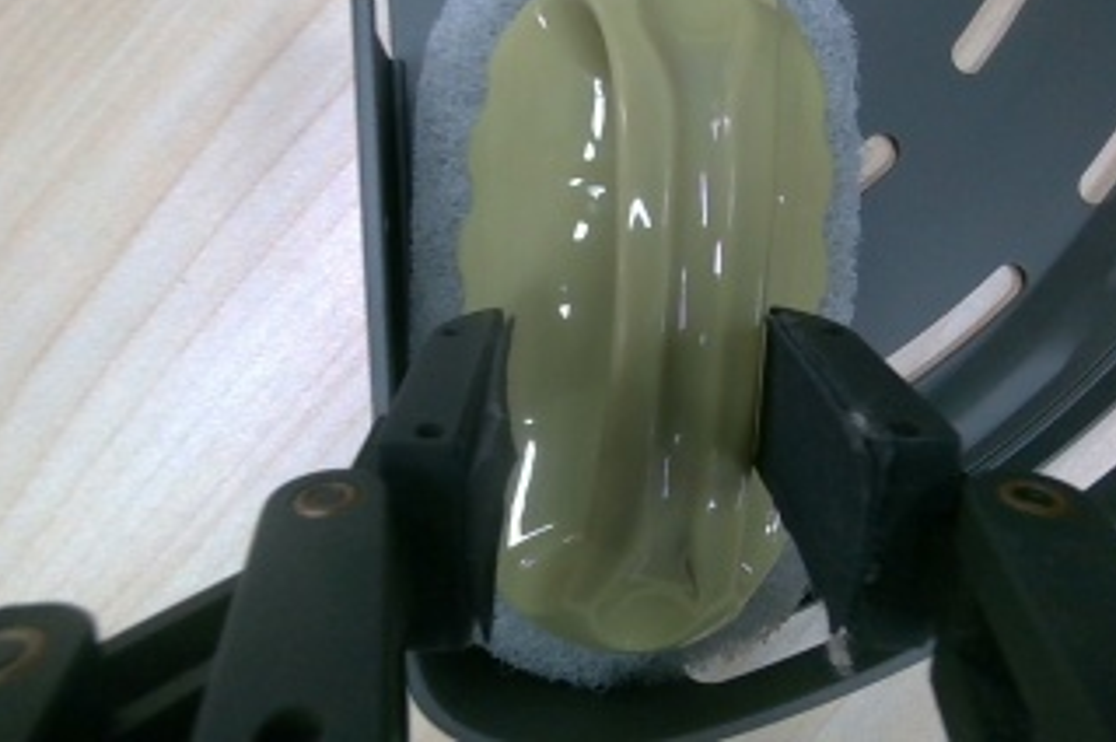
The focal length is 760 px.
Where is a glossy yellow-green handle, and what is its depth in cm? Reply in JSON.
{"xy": [652, 155], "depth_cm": 9.7}
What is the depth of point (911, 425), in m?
0.074
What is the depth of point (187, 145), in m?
0.148
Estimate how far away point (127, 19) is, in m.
0.145
